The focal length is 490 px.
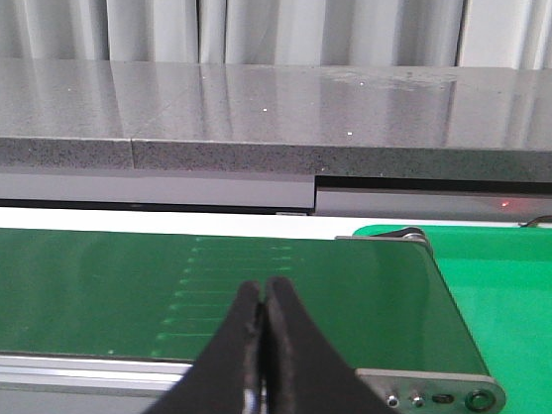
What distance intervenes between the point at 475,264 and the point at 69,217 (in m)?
0.463

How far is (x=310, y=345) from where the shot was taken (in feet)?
0.282

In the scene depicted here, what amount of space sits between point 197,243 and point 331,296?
0.124 meters

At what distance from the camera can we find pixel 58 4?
111.6cm

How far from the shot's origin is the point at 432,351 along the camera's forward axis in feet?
0.957

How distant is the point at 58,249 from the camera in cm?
39.0

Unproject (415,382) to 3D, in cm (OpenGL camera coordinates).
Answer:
(7.5, -9.4, -27.2)

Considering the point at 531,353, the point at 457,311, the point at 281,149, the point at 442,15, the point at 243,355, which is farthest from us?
the point at 442,15

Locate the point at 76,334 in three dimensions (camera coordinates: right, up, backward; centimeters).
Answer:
(-12.1, -7.7, -30.0)

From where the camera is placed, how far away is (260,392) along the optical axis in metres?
0.090

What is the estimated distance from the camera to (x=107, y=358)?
28.4 centimetres

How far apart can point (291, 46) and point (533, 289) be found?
82.3 cm

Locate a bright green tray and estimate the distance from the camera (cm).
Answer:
(524, 304), 44.9 cm

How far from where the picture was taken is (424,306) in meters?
0.330

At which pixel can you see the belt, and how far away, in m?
(147, 290), 0.342 m

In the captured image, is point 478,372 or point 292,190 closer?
point 478,372

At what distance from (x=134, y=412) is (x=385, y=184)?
397mm

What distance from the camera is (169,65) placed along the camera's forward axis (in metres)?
1.061

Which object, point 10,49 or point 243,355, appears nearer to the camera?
point 243,355
